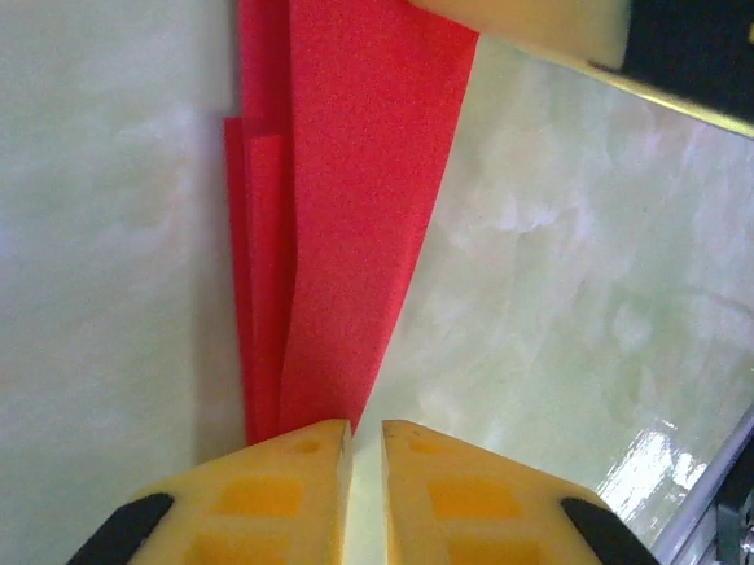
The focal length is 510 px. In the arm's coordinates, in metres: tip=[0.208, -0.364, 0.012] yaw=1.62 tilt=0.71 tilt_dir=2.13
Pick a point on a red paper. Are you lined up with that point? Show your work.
Red paper: pixel (378, 65)
Going straight down, the gripper lands at: (363, 412)
Offset right in the picture ≈ -0.001 m
Offset up in the picture ≈ 0.061 m
Picture right, in the arm's axes = (cos(yaw), sin(yaw)) = (cos(1.62), sin(1.62)) = (-0.049, 0.999)
Picture up, in the arm's axes = (-sin(yaw), cos(yaw)) = (-0.999, -0.049)
Move = offset right × picture right + offset up × picture up = -0.001 × (-0.049, 0.999) + 0.061 × (-0.999, -0.049) = (-0.061, -0.004) m
Target = tip + move = (0.208, -0.364) + (-0.061, -0.004) = (0.147, -0.368) m
Distance to move = √((-0.061)² + (-0.004)²) = 0.061 m
Lined up (within 0.02 m)? 0.061 ≥ 0.02, so no
